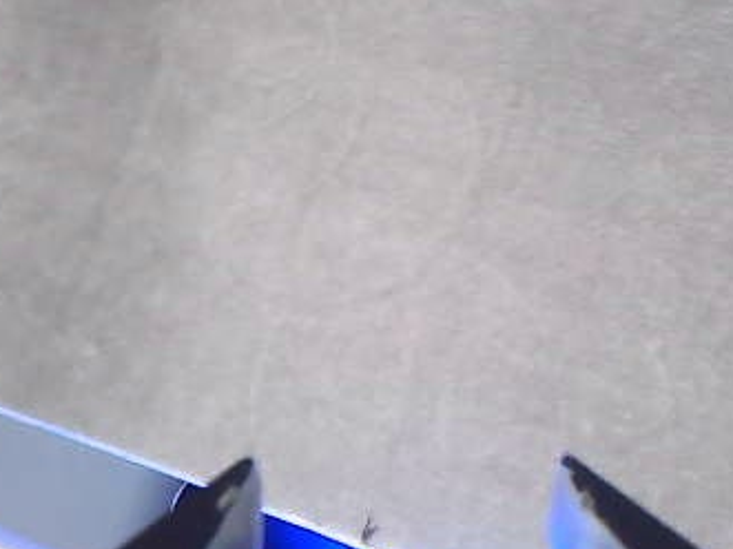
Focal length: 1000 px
How far away from the viewer does point (295, 284) sit? -> 0.382 meters
Between point (191, 111) and point (685, 246), how far is it? -> 0.199 meters
Find the distance between point (54, 47) and the camera. -> 0.429 meters
Find the distance between point (468, 286) and the camera. -> 0.362 meters
Estimate depth: point (191, 111). -> 0.405 meters
